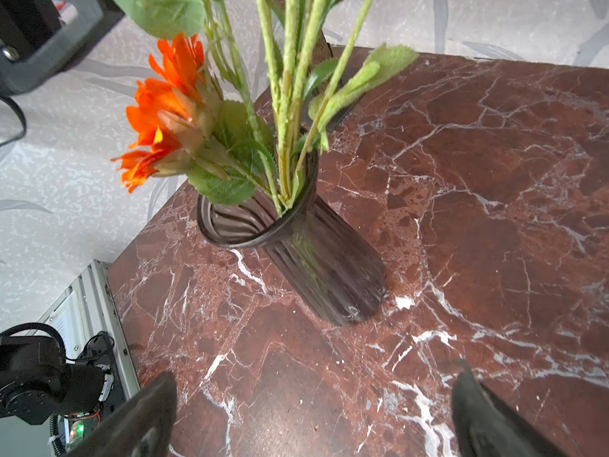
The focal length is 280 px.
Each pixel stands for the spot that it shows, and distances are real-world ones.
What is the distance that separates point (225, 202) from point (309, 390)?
23.1 centimetres

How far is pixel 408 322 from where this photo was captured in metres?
0.303

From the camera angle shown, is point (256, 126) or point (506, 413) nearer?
point (506, 413)

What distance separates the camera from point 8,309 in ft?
2.007

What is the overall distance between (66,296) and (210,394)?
509 mm

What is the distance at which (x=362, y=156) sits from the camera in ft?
1.450

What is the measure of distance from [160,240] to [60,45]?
44.7 cm

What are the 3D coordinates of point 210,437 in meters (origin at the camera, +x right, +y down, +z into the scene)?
(-0.116, 0.241, 0.348)

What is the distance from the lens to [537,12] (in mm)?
355

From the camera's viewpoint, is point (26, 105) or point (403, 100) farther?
point (26, 105)

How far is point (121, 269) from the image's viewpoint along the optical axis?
0.603 m

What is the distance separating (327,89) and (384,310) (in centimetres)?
25.1

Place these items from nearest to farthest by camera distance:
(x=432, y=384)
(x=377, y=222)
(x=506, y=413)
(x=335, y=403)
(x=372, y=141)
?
(x=506, y=413) → (x=432, y=384) → (x=335, y=403) → (x=377, y=222) → (x=372, y=141)

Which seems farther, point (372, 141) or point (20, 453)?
point (20, 453)

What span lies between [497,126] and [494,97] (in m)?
0.051

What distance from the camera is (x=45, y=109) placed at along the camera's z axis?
51.3 cm

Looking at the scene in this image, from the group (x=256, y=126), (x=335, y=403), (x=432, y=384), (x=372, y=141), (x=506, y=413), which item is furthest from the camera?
(x=372, y=141)

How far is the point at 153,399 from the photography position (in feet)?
0.272

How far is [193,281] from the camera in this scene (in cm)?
48.6

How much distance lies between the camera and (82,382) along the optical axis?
418 mm

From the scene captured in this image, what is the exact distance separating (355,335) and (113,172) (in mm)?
610

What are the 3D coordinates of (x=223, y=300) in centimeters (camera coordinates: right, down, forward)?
(-12.6, 10.5, 43.6)

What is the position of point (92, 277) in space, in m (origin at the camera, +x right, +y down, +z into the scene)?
(-0.479, 0.103, 0.640)
